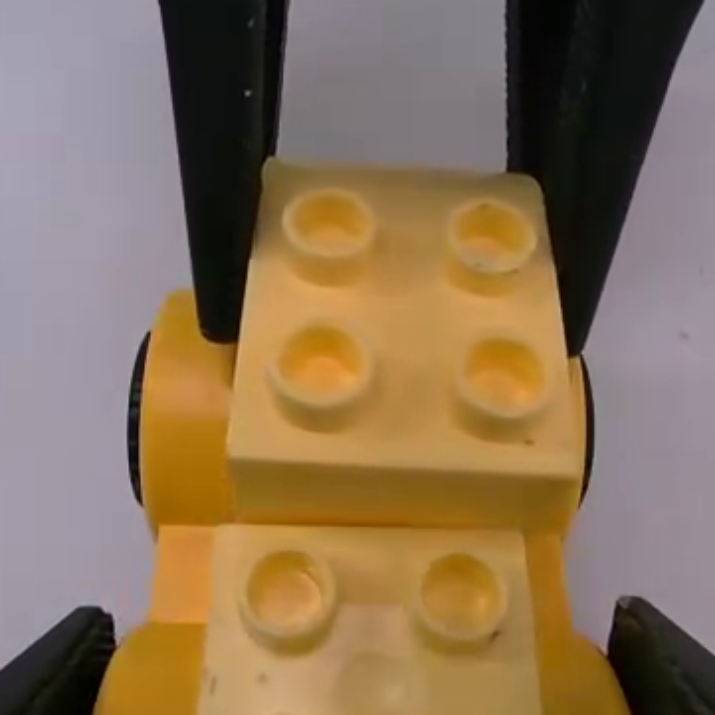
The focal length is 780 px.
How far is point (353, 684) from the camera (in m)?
0.071
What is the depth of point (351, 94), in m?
0.173
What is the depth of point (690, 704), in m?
0.069
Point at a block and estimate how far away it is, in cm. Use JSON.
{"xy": [405, 399], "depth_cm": 7.3}
